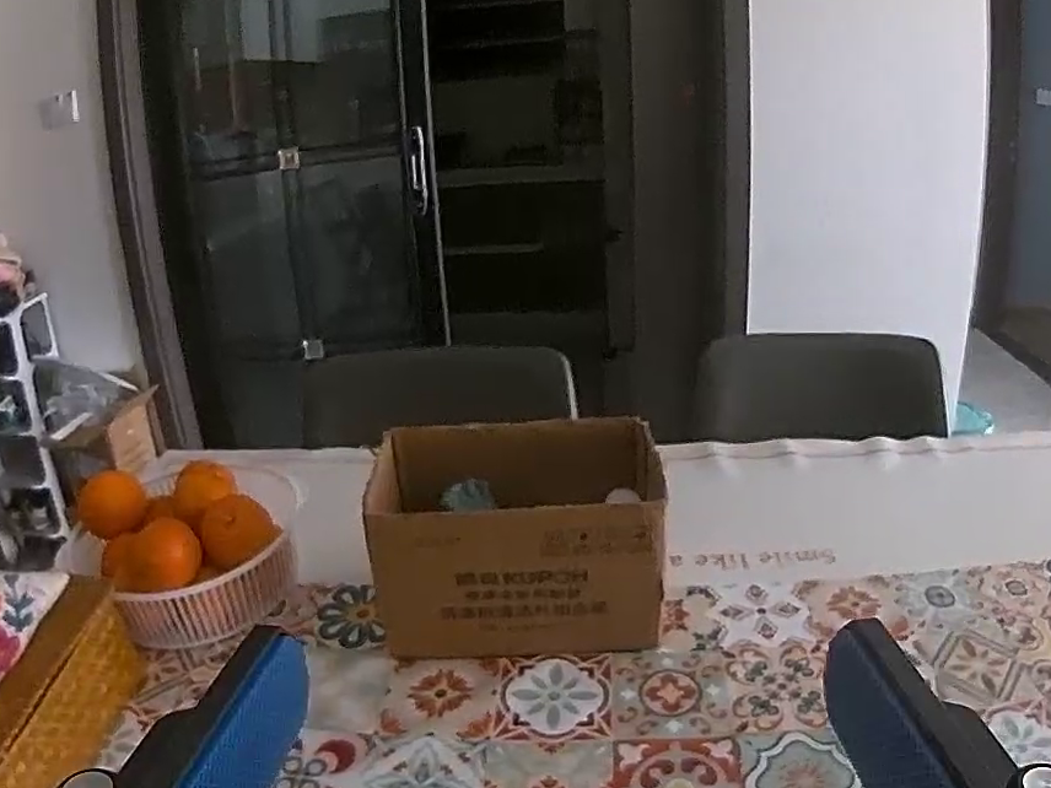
**Question:** Exceeds 50cm in width: the cardboard box?
Options: No | Yes
**Answer:** No

**Question:** Please give distance of the tiled runner seen at column 675, row 748 from the wicker basket seen at column 43, row 717.
Options: 91.8cm | 177.2cm | 47.6cm
**Answer:** 47.6cm

**Question:** What distance is the tiled runner from the camera at?
Options: 106.0cm | 52.0cm
**Answer:** 52.0cm

